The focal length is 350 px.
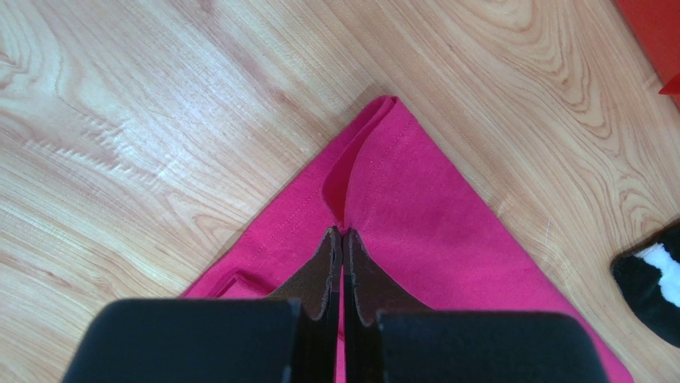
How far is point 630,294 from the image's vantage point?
11.02 inches

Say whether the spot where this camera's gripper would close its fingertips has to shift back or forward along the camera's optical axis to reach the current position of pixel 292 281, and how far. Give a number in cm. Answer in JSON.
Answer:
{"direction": "back", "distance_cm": 5.9}

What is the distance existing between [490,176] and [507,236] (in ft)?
0.158

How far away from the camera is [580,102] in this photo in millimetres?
220

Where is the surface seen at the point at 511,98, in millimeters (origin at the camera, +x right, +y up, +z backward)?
(102, 59, -210)

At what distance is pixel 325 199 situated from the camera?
0.205 meters

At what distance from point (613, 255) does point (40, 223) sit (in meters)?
0.393

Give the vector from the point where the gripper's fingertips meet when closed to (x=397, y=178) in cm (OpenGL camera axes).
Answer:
(3.3, 2.9, -6.3)

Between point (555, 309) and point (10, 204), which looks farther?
point (555, 309)

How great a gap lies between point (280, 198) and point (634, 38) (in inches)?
9.43

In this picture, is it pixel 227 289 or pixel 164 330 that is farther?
pixel 227 289

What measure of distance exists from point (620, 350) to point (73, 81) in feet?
1.520

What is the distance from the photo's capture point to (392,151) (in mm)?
205

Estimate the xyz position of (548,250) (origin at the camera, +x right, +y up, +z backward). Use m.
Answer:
(0.154, -0.042, -0.259)

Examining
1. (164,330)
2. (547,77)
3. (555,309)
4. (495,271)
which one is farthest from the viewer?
(555,309)

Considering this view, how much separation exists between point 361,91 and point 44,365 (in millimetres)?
257

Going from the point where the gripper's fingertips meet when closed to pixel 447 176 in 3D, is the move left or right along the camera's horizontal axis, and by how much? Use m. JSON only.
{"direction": "right", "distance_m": 0.065}

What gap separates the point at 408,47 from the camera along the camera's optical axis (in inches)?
7.42

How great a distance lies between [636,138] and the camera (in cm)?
23.9

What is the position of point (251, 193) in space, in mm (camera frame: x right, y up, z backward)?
(-54, 1, -200)

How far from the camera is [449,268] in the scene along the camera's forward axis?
0.248 meters

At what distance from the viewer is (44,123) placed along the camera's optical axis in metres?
0.168

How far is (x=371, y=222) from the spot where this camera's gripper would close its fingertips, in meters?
0.073

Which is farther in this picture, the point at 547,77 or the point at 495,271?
the point at 495,271

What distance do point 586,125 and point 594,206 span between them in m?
0.064

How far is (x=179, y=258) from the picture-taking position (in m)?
0.206

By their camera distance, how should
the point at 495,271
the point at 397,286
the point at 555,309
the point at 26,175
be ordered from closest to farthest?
1. the point at 397,286
2. the point at 26,175
3. the point at 495,271
4. the point at 555,309
